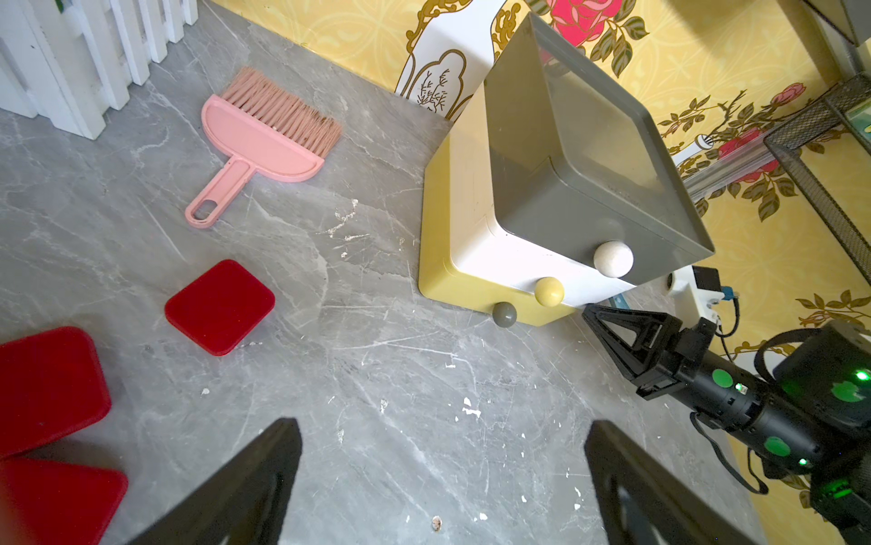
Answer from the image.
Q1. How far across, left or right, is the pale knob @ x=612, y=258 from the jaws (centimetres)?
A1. right: 14.1 cm

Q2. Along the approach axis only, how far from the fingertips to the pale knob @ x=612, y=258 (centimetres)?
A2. 15.9 cm

